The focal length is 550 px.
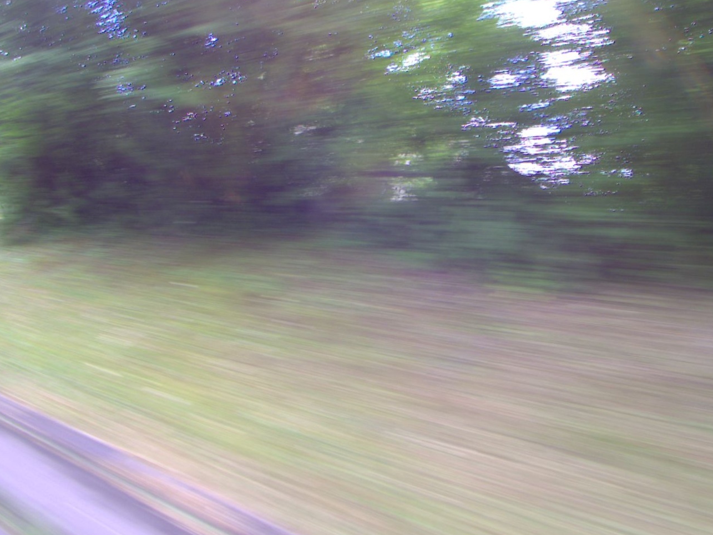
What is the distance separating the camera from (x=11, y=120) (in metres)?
10.2

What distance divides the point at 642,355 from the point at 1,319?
7233 mm

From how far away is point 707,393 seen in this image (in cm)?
367

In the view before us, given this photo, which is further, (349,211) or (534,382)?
(349,211)

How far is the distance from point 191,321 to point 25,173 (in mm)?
6736

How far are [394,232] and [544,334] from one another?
9.39ft

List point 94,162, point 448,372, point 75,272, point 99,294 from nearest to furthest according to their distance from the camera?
point 448,372, point 99,294, point 75,272, point 94,162

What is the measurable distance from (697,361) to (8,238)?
1199cm

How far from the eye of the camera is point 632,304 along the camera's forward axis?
15.9 feet

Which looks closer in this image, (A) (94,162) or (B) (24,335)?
(B) (24,335)

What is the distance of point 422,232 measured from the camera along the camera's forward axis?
7642 mm

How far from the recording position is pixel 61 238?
1097cm

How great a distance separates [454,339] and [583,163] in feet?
6.21

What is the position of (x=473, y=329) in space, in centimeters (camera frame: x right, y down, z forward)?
(108, 56, 500)

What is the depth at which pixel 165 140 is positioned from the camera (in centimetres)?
957

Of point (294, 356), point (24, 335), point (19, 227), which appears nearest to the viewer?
point (294, 356)

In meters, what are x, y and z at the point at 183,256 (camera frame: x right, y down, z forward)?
(-2.67, -0.15, 8.70)

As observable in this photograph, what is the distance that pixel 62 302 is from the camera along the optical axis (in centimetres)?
746

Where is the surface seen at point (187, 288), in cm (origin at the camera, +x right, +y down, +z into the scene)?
(-220, 27, 730)

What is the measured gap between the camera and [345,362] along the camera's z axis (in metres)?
4.87

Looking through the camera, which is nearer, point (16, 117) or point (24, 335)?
point (24, 335)

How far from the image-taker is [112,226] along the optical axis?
10.8 metres

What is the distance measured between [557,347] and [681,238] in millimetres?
2136
